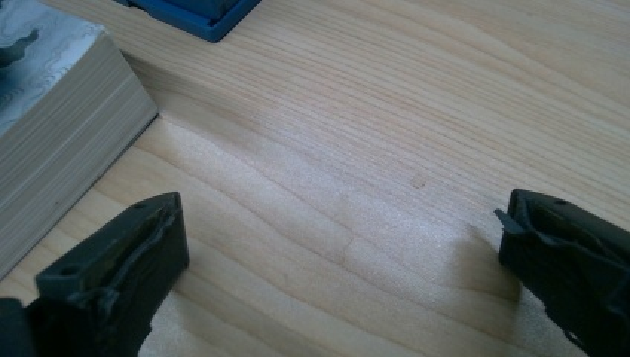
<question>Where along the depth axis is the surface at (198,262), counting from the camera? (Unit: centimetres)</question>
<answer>about 9.6 cm</answer>
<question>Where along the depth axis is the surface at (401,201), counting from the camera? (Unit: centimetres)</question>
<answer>about 10.6 cm</answer>
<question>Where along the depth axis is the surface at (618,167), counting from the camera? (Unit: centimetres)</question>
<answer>about 11.2 cm</answer>
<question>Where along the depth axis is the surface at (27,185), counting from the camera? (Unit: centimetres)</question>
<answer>about 8.9 cm</answer>
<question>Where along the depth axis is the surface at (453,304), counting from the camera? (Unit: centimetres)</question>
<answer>about 9.2 cm</answer>
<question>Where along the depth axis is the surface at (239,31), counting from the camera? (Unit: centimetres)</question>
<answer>about 14.1 cm</answer>
